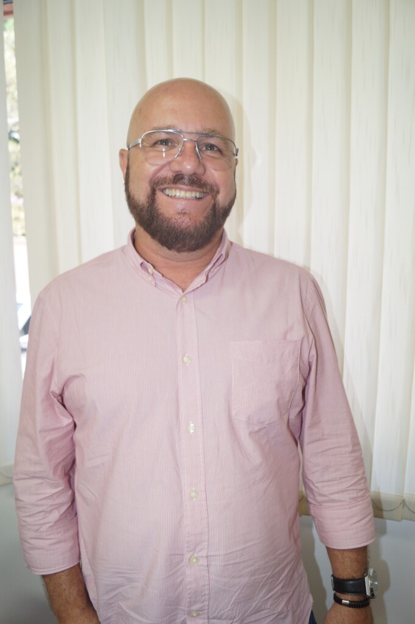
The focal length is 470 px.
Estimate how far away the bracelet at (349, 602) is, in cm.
75.0
